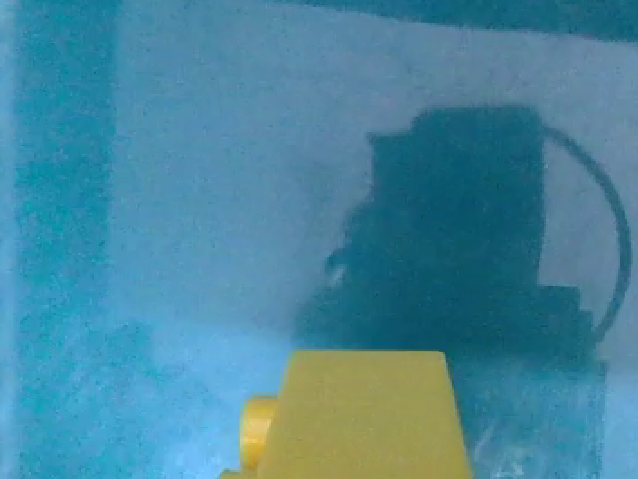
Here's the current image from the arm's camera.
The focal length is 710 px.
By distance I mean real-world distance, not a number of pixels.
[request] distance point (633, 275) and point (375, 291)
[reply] Roughly 1.7 inches.
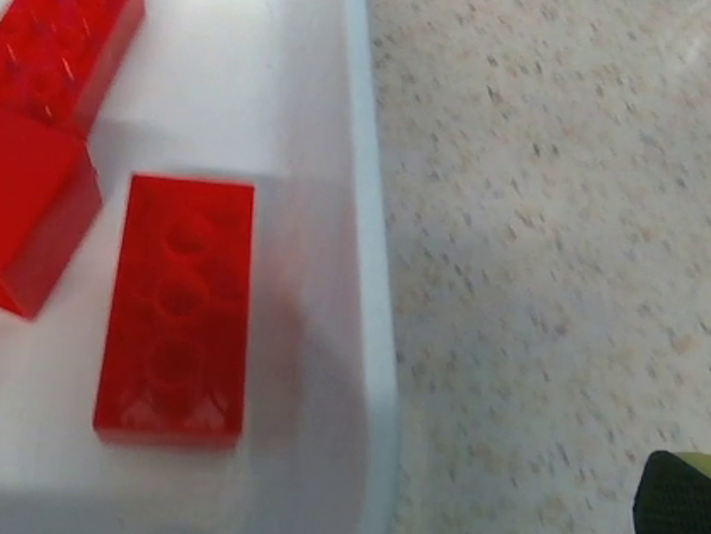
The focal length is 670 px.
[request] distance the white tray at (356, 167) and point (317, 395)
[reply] Roughly 2.0 inches.
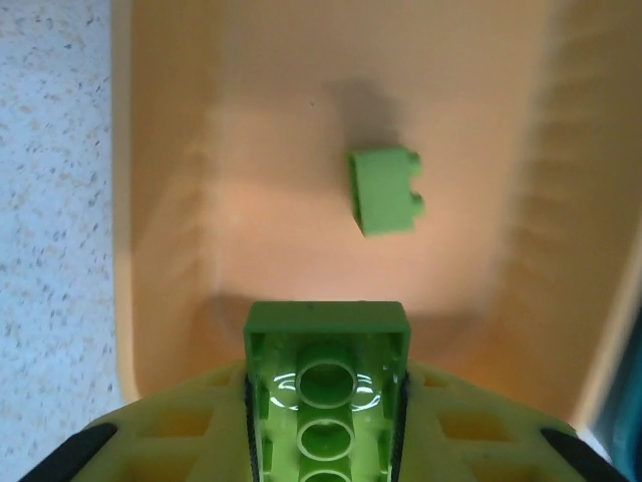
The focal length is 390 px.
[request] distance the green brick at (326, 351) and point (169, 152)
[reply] Roughly 4.3 inches.
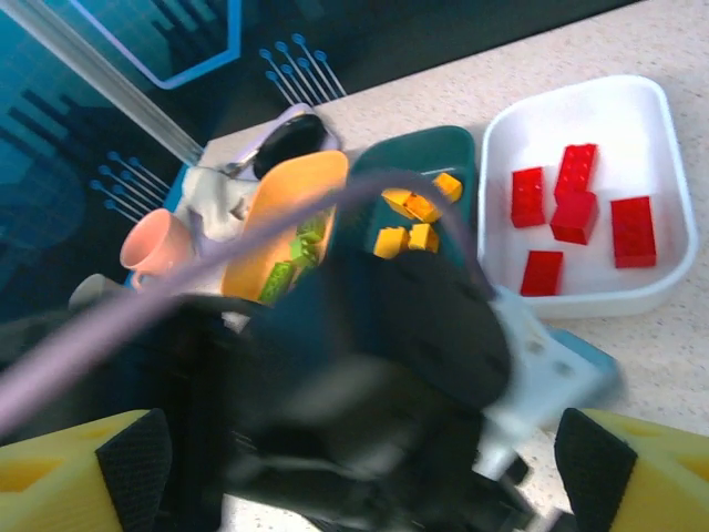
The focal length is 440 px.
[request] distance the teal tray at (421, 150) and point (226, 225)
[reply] Roughly 13.4 inches.
